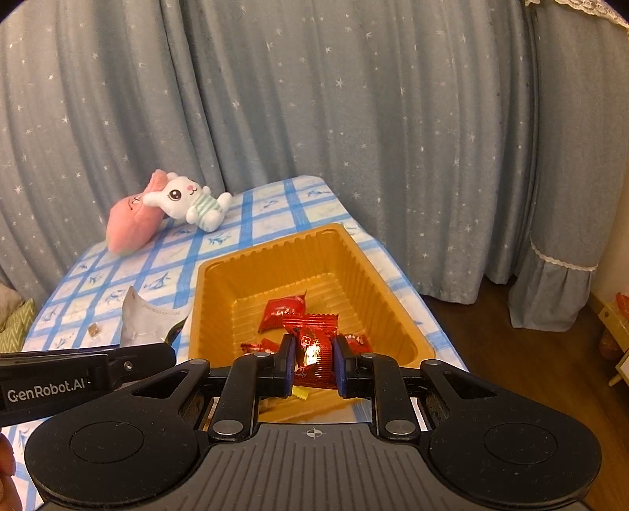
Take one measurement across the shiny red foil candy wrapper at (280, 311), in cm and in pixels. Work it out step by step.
Actual span ≈ 5.3 cm
Edge pixels: (262, 316), (305, 306)
Span in pixels = √((305 − 262)² + (316 − 306)²) = 44 px
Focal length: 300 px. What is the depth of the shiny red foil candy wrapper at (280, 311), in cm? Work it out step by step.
Distance from the camera = focal length × actual span ÷ span in pixels = 300 × 5.3 ÷ 44 = 36.1 cm
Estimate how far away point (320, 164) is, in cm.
87.6
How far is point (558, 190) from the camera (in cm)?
72.9
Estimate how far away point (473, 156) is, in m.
0.875
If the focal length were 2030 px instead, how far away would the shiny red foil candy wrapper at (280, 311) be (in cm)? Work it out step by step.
Distance from the camera = focal length × actual span ÷ span in pixels = 2030 × 5.3 ÷ 44 = 244.5 cm
